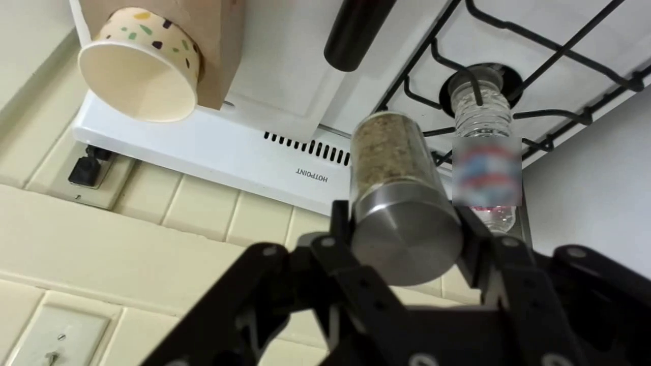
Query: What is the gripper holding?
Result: a jar with a metal lid
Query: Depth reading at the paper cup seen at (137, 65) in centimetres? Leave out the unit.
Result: 28.2
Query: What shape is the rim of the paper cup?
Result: round
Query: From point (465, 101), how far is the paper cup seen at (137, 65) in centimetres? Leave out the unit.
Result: 35.6
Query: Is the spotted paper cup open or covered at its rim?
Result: open
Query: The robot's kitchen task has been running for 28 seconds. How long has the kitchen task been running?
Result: The kitchen task has been running for 28 seconds.
